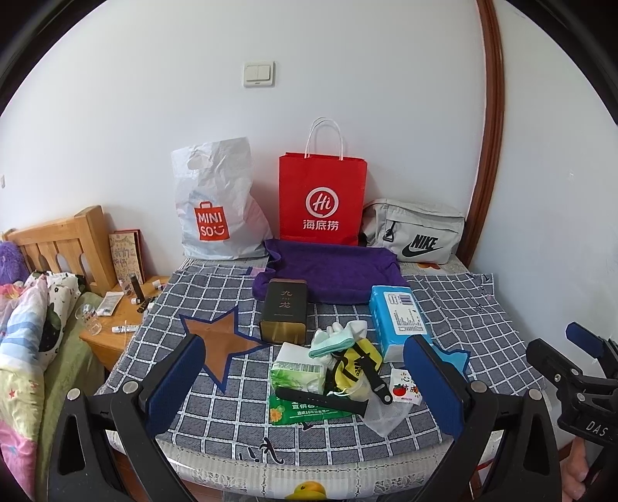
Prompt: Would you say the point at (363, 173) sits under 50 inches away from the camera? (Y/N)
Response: Y

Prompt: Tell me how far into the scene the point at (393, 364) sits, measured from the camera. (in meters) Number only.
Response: 0.383

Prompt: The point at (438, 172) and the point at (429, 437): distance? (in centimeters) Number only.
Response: 76.9

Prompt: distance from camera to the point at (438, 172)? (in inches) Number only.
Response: 26.6

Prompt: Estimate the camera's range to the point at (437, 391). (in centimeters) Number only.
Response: 7.2

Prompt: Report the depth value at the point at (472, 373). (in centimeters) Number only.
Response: 34.1

